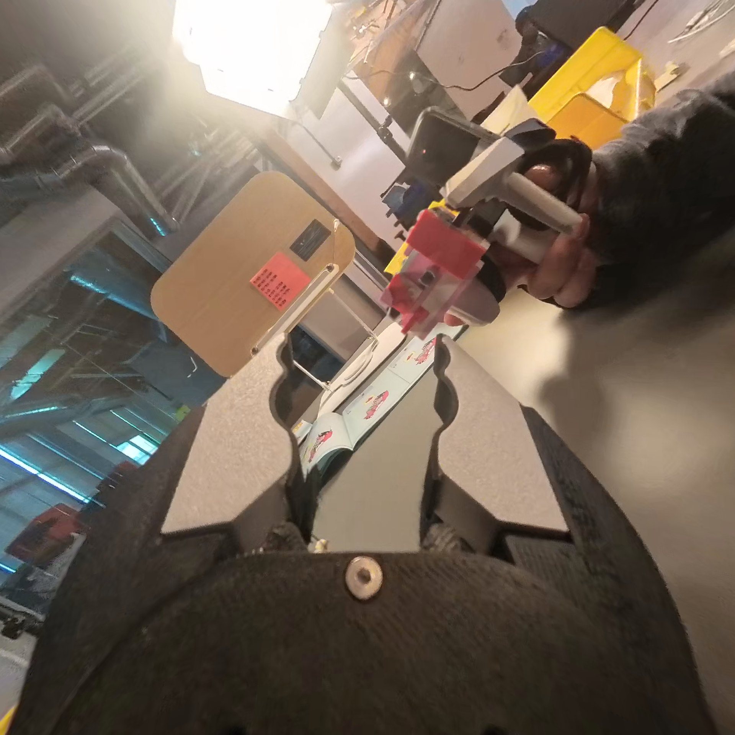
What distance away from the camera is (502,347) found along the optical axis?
271 millimetres

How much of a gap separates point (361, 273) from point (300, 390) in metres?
2.259

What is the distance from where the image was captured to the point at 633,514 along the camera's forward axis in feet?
0.391

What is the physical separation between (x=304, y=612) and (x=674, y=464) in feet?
0.489

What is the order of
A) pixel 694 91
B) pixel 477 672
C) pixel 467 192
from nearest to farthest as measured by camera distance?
1. pixel 477 672
2. pixel 467 192
3. pixel 694 91

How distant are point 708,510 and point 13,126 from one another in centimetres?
341.9

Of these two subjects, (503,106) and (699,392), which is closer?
(699,392)

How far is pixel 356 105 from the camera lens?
0.788 m

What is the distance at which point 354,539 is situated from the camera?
0.788 ft

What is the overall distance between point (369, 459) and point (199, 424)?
24.5 cm

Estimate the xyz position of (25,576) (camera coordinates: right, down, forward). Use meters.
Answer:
(-2.916, 1.782, 2.632)

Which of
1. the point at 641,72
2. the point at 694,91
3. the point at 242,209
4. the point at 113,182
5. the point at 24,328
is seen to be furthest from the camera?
the point at 24,328

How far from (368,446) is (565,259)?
9.56 inches

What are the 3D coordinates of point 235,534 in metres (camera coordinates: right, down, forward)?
(-0.026, 0.033, 0.061)

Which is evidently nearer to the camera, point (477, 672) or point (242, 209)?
point (477, 672)

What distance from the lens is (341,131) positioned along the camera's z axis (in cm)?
491.4

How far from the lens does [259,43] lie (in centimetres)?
65.5

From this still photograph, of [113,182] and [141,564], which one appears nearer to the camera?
[141,564]

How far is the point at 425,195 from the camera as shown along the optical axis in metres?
2.272

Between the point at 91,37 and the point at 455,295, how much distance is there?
139.21 inches

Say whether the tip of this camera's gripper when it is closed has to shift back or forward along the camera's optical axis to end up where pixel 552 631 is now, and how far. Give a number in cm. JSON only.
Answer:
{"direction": "back", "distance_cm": 10.8}

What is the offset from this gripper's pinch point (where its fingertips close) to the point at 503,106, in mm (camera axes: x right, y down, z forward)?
(161, -295, 214)

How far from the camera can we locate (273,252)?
0.547 m

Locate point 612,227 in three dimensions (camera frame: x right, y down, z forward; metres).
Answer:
(0.151, -0.086, 0.191)

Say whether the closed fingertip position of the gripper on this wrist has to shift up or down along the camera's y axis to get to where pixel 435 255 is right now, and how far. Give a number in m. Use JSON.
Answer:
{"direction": "up", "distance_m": 0.036}

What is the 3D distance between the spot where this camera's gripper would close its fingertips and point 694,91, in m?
0.226

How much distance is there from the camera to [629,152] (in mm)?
178
